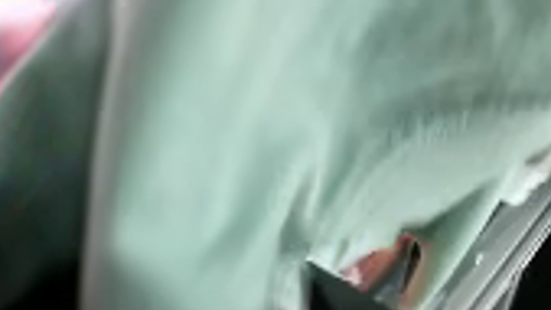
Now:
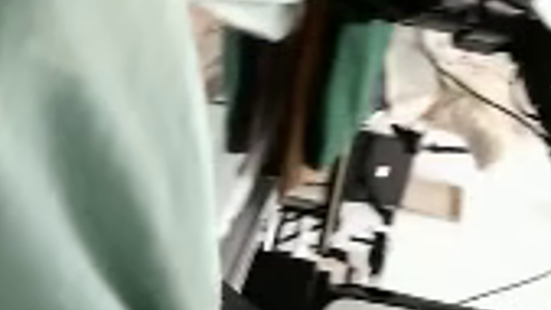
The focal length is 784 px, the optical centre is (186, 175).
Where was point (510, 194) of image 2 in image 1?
out of view
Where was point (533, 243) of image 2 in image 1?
out of view
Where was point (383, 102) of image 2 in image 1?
out of view
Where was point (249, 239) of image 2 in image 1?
[546, 213]
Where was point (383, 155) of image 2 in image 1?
out of view
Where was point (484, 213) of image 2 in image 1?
out of view
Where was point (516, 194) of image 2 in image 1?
out of view
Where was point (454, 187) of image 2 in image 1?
out of view
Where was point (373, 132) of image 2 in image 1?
out of view
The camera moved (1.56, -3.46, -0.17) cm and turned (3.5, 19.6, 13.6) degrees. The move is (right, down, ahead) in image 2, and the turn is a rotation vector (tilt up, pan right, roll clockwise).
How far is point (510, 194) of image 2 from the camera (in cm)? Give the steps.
In image 1: out of view, so can't triangulate
Depth by eye ≈ 470.1 cm
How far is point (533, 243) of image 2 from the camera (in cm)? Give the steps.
In image 1: out of view, so can't triangulate
Depth by eye ≈ 448.6 cm
